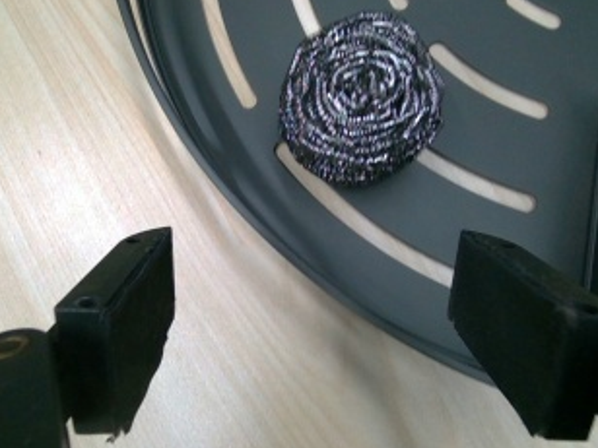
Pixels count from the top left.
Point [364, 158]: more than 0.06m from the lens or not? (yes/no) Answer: Yes.
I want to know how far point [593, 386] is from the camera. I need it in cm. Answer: 7.0cm.
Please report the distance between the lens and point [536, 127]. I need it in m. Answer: 0.184m.
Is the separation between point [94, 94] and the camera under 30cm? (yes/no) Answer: Yes.
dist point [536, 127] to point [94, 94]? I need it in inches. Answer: 7.7in.
